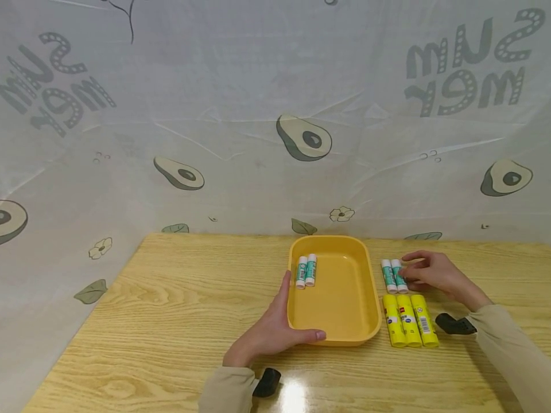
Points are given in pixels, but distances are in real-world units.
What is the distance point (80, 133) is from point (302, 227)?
480 millimetres

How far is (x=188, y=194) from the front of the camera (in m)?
0.62

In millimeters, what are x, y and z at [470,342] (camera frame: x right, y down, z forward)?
(330, 256, 452)

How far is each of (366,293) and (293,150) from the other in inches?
13.31

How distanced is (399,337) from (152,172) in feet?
1.91

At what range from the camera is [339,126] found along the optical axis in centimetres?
43.2

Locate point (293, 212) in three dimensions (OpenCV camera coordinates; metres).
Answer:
(0.041, 0.015, 0.609)

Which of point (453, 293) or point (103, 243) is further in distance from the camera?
point (103, 243)

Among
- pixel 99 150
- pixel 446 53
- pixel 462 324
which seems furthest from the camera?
pixel 99 150

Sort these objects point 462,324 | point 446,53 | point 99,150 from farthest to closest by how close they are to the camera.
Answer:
1. point 99,150
2. point 462,324
3. point 446,53

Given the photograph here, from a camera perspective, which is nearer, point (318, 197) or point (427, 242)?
point (318, 197)

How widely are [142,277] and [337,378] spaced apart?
466 millimetres

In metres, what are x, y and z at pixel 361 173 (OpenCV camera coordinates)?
(0.159, -0.068, 0.497)

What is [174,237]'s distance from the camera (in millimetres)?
725

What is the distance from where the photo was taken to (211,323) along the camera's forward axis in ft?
1.76

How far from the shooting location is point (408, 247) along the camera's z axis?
2.003 feet

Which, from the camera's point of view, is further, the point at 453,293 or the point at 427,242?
the point at 427,242

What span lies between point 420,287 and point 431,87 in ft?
1.31

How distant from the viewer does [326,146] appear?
1.517 ft

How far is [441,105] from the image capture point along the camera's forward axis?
38.8 centimetres

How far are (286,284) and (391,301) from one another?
199 millimetres

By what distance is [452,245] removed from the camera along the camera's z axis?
1.984 feet

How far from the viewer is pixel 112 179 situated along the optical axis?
603mm
